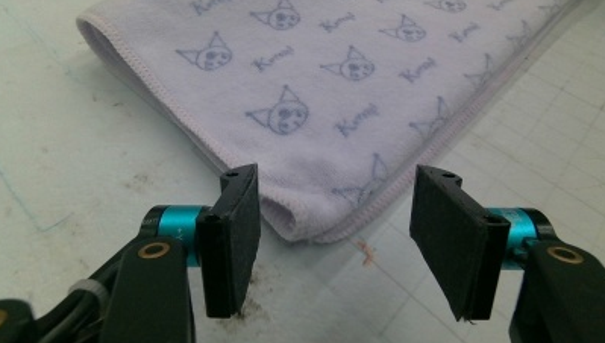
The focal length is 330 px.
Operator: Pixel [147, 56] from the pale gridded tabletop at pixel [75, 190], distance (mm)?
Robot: As the crow flies, pixel [147, 56] to the pale gridded tabletop at pixel [75, 190] is 78 mm.
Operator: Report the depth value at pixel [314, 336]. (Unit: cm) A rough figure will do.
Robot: From the viewpoint of this photo, pixel [314, 336] is 12 cm away.
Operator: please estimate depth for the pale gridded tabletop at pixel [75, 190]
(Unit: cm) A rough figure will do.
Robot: The pale gridded tabletop at pixel [75, 190] lies at roughly 15 cm from the camera.
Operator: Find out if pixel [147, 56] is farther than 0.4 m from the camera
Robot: no
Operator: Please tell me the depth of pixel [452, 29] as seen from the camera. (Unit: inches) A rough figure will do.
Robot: From the lens, pixel [452, 29] is about 9 in away.
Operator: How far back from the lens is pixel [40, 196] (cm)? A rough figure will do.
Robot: Measured from the camera, pixel [40, 196] is 15 cm away.
